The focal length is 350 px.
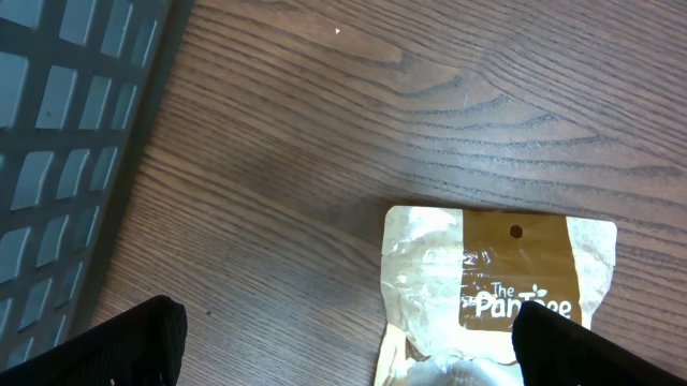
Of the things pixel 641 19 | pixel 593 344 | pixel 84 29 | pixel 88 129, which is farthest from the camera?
pixel 641 19

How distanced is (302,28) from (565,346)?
0.219m

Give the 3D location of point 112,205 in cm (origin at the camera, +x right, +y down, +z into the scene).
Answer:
(-15.0, 0.7, 22.4)

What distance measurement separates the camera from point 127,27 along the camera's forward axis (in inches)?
6.51

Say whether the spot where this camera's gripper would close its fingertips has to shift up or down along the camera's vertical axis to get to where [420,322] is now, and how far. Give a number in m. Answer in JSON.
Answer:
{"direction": "down", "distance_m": 0.039}

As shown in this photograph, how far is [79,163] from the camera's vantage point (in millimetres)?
171

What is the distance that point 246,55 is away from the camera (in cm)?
23.0

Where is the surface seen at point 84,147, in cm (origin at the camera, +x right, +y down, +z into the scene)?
(-12.7, -2.3, 16.9)

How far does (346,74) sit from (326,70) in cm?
1.3

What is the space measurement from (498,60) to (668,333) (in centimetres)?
21.1

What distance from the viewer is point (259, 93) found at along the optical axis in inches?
9.14

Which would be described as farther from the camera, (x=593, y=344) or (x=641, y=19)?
(x=641, y=19)

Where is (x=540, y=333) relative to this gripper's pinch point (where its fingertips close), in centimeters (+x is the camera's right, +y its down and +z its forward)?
(4.8, 0.0, -1.3)

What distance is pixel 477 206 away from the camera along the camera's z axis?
0.749ft

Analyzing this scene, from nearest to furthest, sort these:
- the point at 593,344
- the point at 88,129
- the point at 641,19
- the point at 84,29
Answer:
the point at 593,344 < the point at 84,29 < the point at 88,129 < the point at 641,19

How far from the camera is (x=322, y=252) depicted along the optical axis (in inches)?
9.48

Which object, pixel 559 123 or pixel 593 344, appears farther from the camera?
pixel 559 123

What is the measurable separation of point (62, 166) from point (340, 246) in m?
0.158

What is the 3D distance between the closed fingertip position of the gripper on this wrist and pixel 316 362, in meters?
0.180

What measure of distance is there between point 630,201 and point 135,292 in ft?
1.135

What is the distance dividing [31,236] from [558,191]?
28.9cm

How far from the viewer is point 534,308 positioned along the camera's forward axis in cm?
8.8

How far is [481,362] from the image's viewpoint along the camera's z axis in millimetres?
214

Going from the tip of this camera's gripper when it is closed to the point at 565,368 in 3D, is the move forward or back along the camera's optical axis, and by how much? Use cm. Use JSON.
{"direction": "back", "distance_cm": 2.1}

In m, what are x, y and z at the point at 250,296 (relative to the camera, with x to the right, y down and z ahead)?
(-0.067, 0.073, 0.249)

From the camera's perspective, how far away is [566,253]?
198 millimetres
